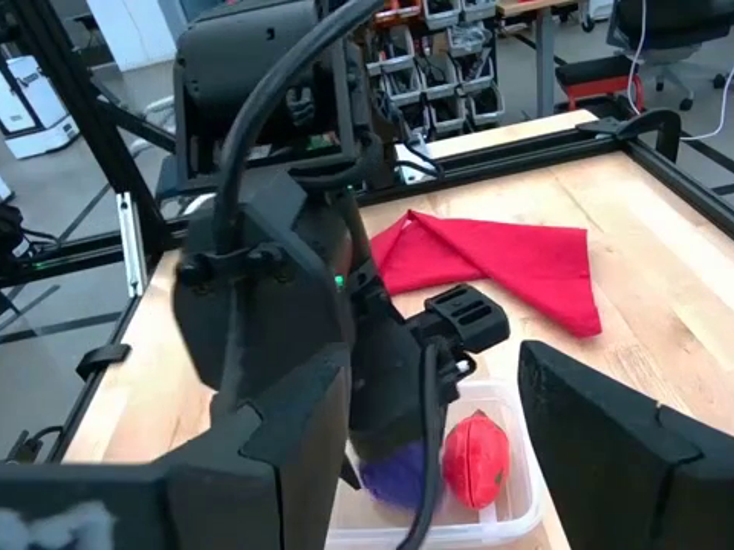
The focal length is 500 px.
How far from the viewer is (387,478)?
1.043 ft

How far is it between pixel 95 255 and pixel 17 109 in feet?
14.020

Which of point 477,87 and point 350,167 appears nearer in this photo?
point 350,167

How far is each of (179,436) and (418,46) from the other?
231.7cm

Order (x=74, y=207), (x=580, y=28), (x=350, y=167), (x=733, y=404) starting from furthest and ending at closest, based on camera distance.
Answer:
(x=580, y=28), (x=74, y=207), (x=733, y=404), (x=350, y=167)

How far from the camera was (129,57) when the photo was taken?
487.8 cm

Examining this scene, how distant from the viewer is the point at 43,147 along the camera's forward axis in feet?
13.881

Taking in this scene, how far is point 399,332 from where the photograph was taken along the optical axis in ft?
0.811

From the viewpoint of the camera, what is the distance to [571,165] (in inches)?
28.87

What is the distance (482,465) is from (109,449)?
1.183 ft

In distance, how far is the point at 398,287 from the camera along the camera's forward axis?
57.3 cm

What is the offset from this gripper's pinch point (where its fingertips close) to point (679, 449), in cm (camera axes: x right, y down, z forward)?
(2.3, 0.3, -5.1)

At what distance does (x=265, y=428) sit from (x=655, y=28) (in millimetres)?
3331

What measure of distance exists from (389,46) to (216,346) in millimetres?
2516

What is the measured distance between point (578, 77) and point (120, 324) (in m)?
2.961

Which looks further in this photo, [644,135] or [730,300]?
[644,135]

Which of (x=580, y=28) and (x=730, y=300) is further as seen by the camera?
(x=580, y=28)

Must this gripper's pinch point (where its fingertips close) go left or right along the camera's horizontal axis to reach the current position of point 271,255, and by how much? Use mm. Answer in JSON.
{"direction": "left", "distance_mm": 45}

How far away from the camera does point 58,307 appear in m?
2.468

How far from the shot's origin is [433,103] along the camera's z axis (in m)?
2.436

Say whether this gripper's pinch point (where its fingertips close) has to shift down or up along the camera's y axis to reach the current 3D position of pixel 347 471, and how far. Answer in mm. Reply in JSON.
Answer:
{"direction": "down", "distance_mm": 108}

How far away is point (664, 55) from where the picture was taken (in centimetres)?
277.1

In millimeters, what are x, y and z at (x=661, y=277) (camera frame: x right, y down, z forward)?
(310, 2, 501)

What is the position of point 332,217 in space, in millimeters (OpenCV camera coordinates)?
(-14, -24, 205)

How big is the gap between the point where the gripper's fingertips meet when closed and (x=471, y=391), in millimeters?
314

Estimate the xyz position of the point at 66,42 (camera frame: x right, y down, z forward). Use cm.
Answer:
(-36.9, -28.7, 61.1)

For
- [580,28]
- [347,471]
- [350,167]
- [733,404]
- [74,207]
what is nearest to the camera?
[350,167]
